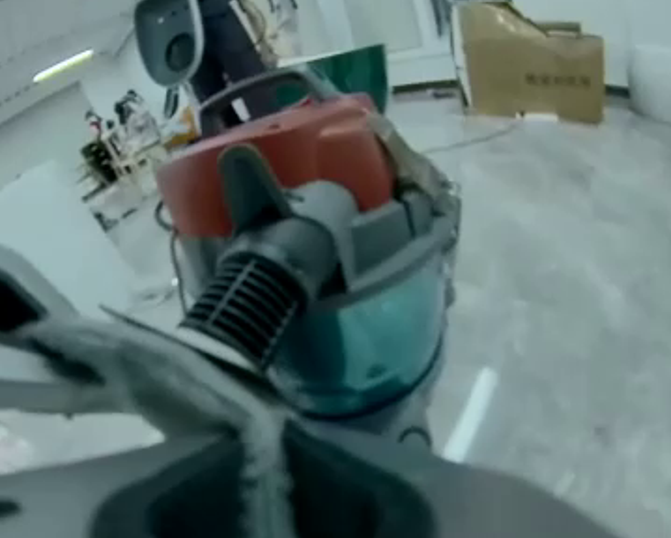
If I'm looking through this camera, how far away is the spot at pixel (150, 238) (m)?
around 1.358 m
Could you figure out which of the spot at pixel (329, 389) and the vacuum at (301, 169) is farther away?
the spot at pixel (329, 389)
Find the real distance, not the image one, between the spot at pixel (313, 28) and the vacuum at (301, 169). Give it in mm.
around 3851 mm
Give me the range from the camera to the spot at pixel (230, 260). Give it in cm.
around 13.9 cm
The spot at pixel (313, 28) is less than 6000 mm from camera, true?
yes
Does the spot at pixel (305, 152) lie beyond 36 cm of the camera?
no
